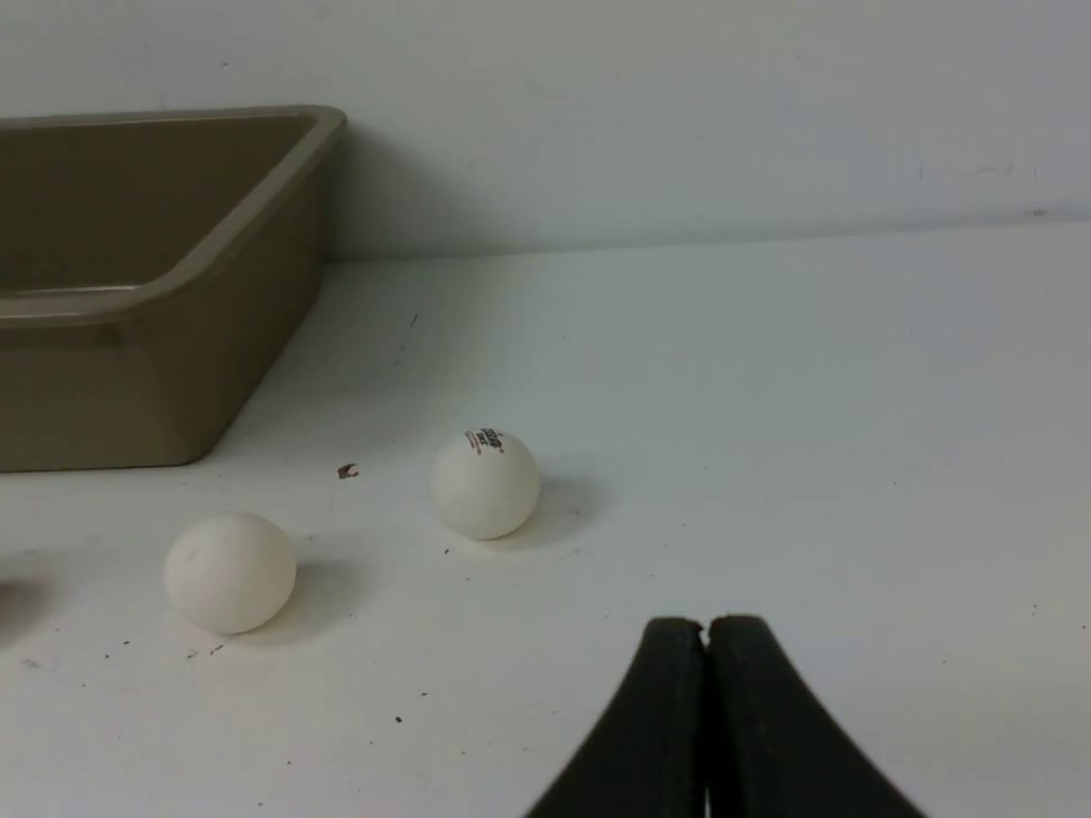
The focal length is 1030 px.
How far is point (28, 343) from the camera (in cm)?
37.2
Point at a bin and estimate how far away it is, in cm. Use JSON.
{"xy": [94, 387], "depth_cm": 39.2}
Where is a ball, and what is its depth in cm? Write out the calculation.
Location: (485, 483)
Edges: (486, 427), (486, 540)
Size in pixels = 540 - 427 = 113 px
Actual size ~ 4.0 cm
Distance = focal length * actual size / size in pixels = 1030 * 4.0 / 113 = 36.5 cm
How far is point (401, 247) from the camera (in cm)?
59.6
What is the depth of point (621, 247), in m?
0.59
